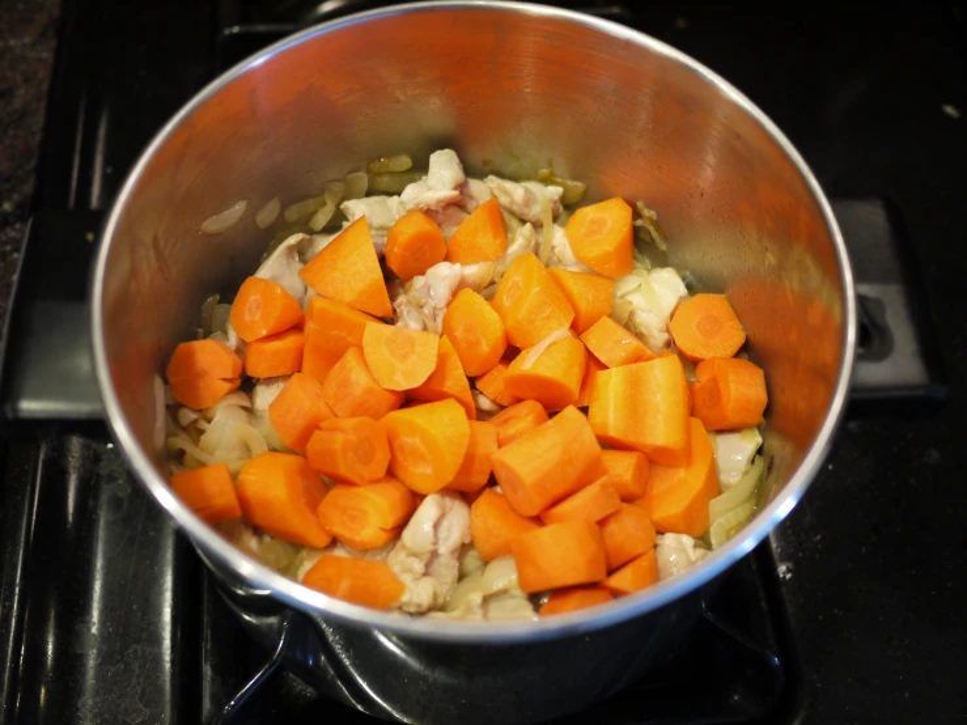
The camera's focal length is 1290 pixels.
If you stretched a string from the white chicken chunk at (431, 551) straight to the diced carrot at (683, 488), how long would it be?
9 centimeters.
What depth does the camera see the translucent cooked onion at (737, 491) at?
44 centimeters.
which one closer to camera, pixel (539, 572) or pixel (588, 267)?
Pixel (539, 572).
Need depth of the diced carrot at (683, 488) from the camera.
43 centimeters.
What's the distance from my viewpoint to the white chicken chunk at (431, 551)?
41 centimeters.
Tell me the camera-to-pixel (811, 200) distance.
41 centimeters.
